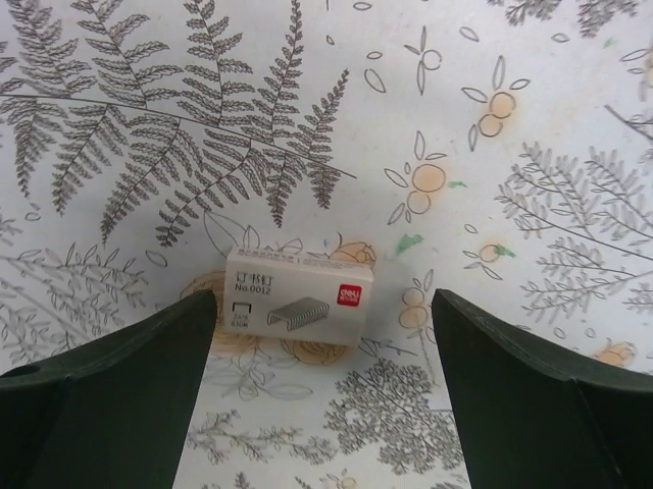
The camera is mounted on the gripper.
(1) The small white staple box at (299, 297) vs the spot at (287, 463), which is nearer the lens?
Solution: The small white staple box at (299, 297) is the nearer one.
(2) Estimate depth: the spot at (245, 415).
Solution: 18.7 centimeters from the camera.
(3) Distance of the spot at (277, 315) from the lens?
Solution: It's roughly 15.2 centimeters from the lens.
(4) From this vantage point, how far off is the spot at (288, 126)?
Solution: Estimated at 14.3 centimeters.
(5) Say how far the spot at (287, 463) is from the small white staple box at (299, 297).
Solution: 10.3 centimeters
(6) Which of the spot at (596, 366) and the spot at (415, 356) is the camera farther from?
Solution: Farther: the spot at (415, 356)
